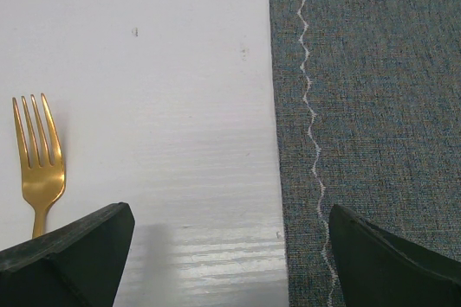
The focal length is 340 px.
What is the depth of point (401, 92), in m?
0.21
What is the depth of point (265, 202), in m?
0.19
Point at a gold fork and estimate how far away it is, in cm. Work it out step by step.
Location: (43, 177)
Edges: (21, 167), (63, 162)
Size in the image = sqrt((63 - 21)^2 + (167 - 162)^2) = 42 px
Actual size ≈ 2.5 cm
Depth = focal length * actual size / size in the image = 340 * 2.5 / 42 = 20.2 cm
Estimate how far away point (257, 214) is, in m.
0.19
